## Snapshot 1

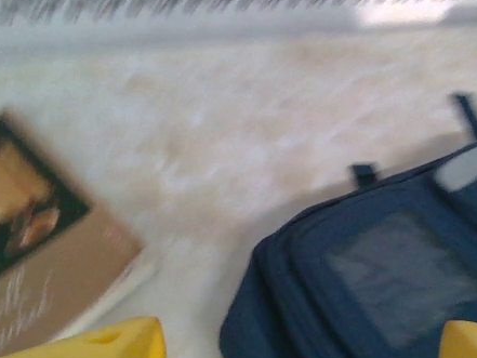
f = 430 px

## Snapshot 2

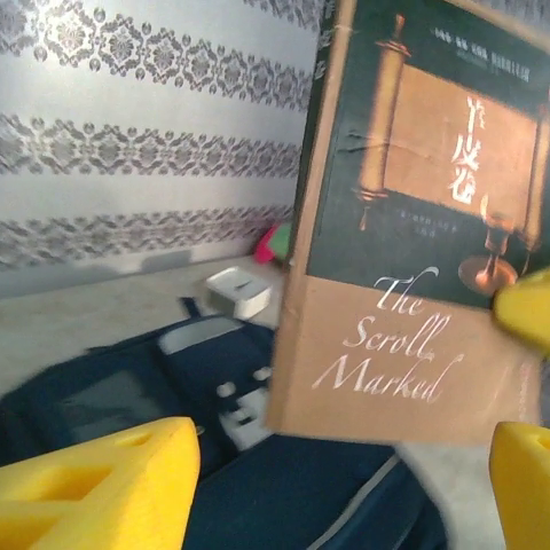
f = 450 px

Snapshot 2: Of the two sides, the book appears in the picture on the right.
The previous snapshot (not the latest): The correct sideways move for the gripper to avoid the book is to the right.
